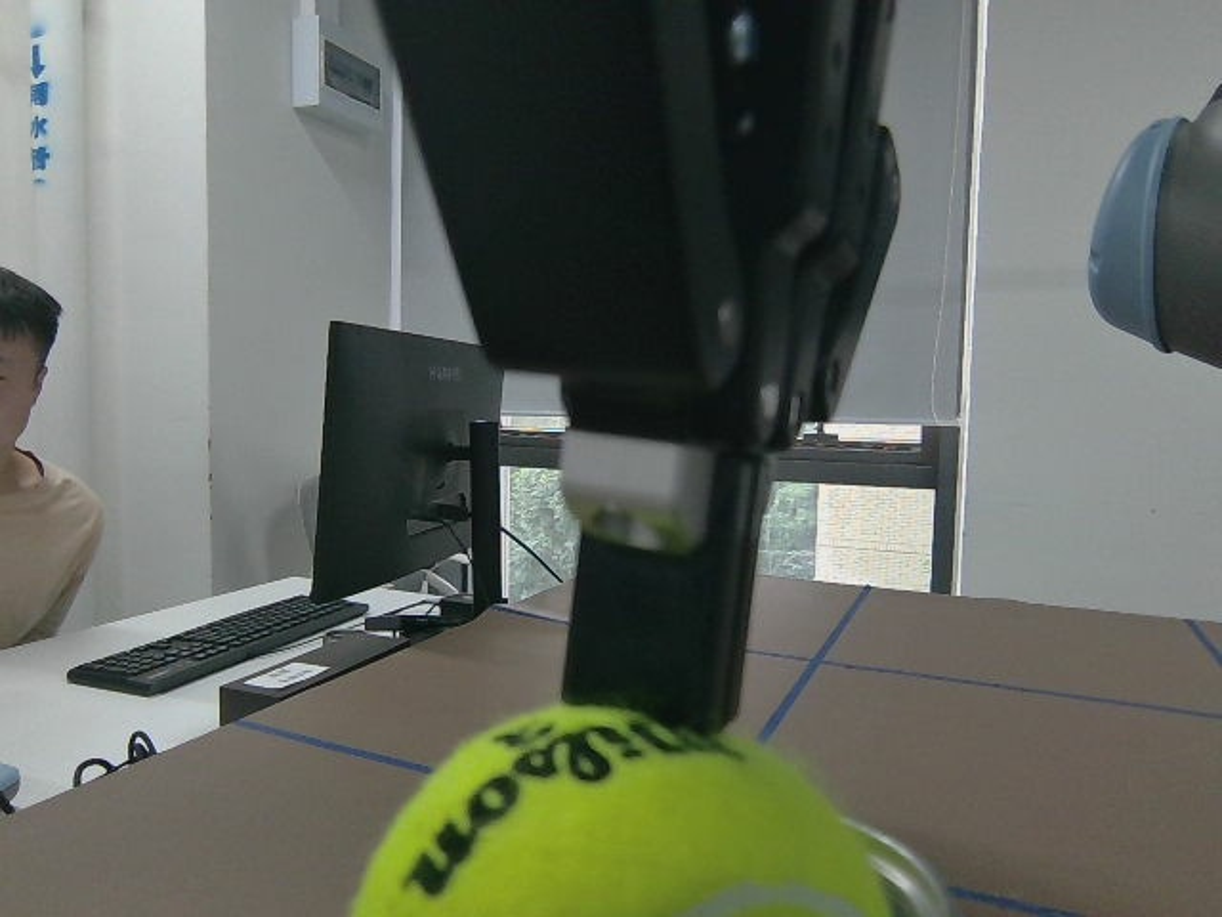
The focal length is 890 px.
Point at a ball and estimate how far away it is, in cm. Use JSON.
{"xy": [575, 810], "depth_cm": 13.5}
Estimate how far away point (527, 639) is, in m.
0.98
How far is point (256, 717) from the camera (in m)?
0.73
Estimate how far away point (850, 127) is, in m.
0.14
